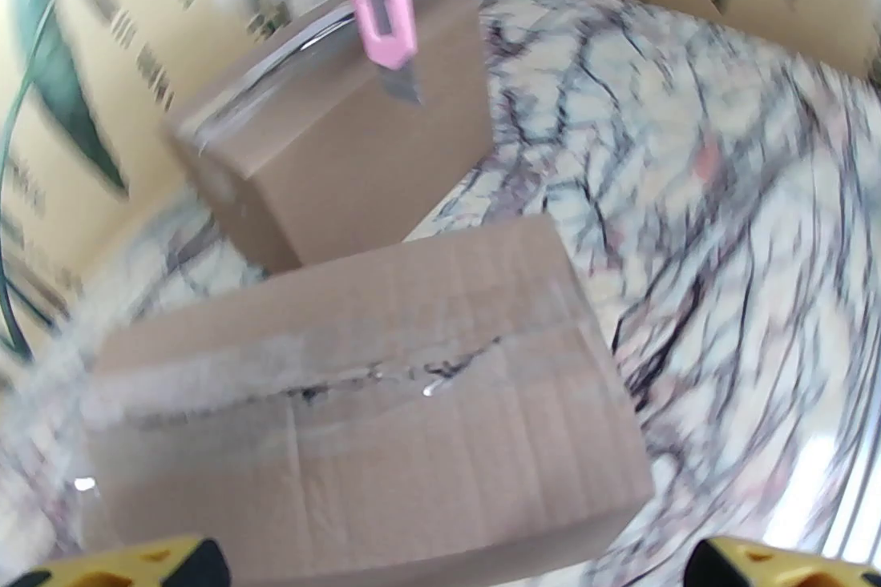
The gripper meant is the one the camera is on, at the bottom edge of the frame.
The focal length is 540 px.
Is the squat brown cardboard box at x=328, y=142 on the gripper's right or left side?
Left, judging by the image.
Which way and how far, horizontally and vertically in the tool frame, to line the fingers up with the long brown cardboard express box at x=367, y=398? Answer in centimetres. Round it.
It's 2 centimetres left and 3 centimetres down in the gripper's frame.
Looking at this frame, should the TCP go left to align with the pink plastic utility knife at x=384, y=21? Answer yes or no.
Yes.
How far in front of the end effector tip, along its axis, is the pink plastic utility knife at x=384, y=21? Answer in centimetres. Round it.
Still 20 centimetres.
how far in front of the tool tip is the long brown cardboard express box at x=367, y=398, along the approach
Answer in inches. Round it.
Close to 4 inches.
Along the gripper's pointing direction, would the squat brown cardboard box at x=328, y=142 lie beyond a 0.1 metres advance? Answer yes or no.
Yes.
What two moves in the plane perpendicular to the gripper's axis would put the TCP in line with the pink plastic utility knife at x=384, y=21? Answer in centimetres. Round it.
The alignment correction needed for the pink plastic utility knife at x=384, y=21 in the gripper's own frame is 2 centimetres left and 10 centimetres up.
